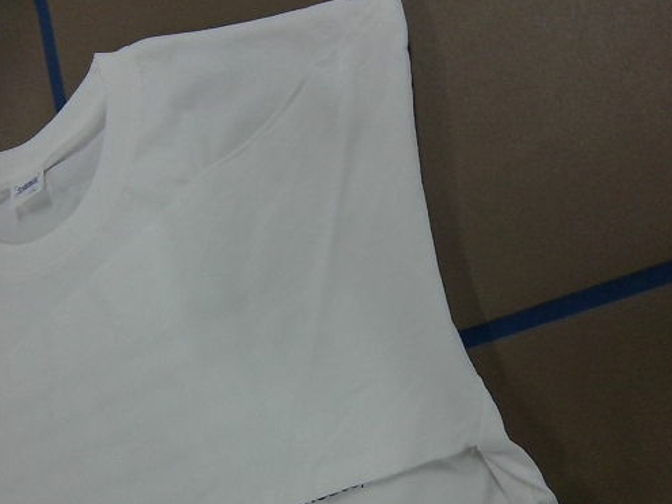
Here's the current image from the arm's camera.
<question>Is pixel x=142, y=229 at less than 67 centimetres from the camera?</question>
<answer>Yes</answer>
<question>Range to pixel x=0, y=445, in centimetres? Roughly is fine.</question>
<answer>41 centimetres</answer>
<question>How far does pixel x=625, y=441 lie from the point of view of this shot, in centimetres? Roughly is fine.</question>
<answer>28 centimetres</answer>
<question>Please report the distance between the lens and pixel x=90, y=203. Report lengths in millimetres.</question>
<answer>420 millimetres</answer>
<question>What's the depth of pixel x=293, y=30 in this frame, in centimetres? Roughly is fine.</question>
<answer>39 centimetres</answer>
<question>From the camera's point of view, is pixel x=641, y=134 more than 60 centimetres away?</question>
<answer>No</answer>
